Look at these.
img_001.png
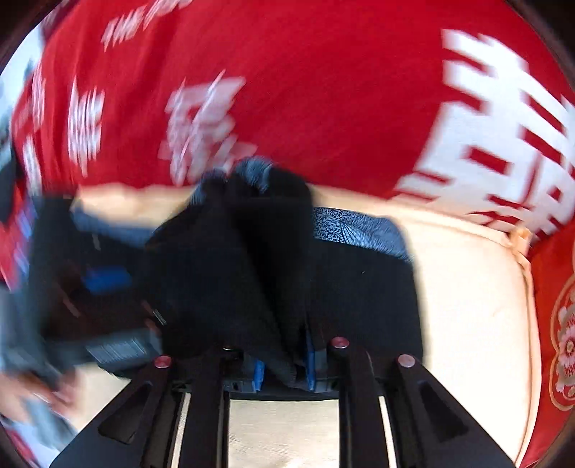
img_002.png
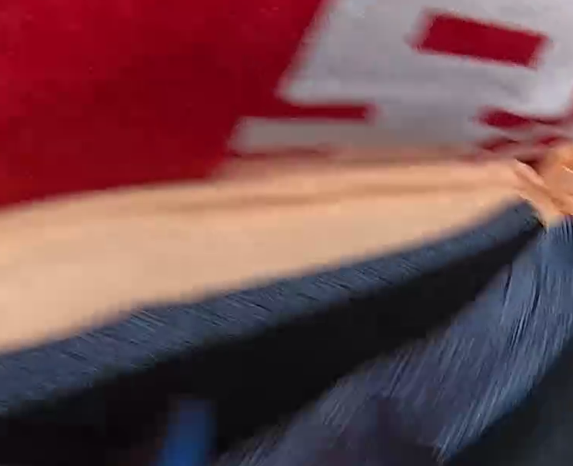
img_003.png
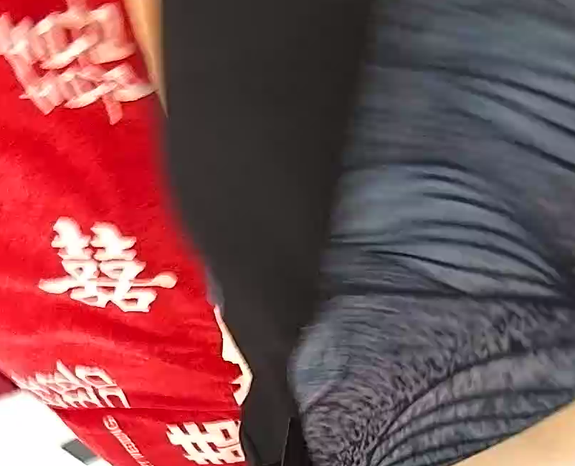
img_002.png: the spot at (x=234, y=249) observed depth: 29.8 centimeters
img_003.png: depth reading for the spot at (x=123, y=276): 61.9 centimeters
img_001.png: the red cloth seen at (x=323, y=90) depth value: 18.0 centimeters
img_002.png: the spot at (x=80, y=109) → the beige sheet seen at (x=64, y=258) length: 10.6 centimeters
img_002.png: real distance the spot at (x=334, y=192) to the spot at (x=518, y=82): 14.6 centimeters
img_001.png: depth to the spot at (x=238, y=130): 23.4 centimeters
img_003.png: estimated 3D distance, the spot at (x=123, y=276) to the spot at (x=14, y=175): 22.3 centimeters
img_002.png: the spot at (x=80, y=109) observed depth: 19.0 centimeters
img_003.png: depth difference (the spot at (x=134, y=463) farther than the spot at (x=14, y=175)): 75.4 centimeters
